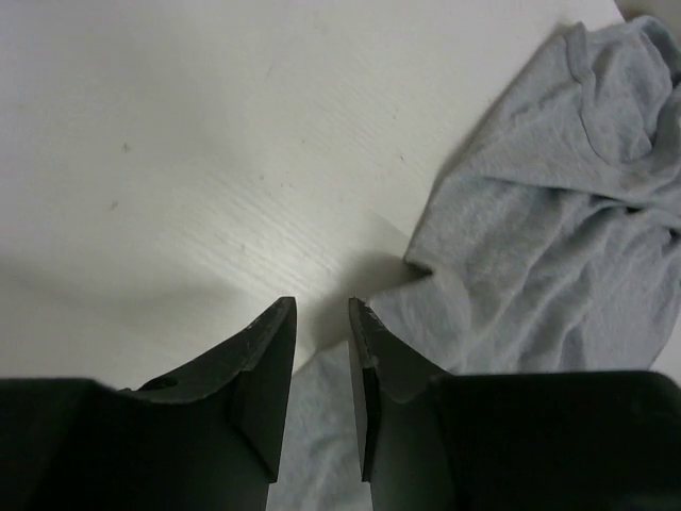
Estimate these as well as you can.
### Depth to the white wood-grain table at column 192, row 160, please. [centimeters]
18.3 centimeters.

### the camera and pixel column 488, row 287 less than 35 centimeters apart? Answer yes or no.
Yes.

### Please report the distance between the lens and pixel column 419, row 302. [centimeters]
22.4 centimeters.

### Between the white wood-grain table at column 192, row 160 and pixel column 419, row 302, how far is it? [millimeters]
135 millimeters.

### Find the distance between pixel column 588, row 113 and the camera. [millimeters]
339 millimeters.

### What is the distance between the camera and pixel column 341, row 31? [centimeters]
21.8 centimeters.

